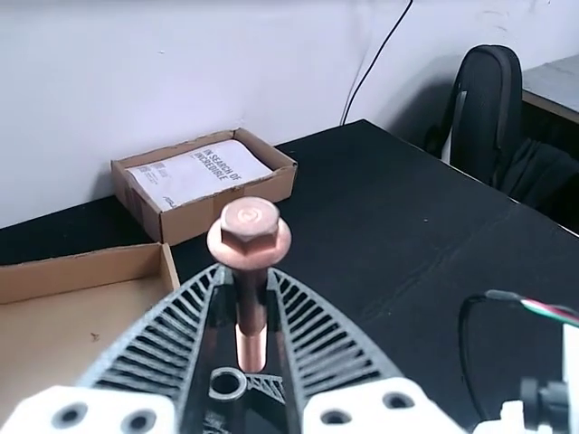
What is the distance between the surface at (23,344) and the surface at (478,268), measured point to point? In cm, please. They're about 47.9 cm apart.
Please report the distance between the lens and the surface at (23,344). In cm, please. It's 30.9 cm away.
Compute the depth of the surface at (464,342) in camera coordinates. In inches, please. 16.1 in, roughly.
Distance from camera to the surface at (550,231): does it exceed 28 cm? yes
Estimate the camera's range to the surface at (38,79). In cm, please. Roughly 38.6 cm from the viewpoint.
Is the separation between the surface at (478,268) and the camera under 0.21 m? no
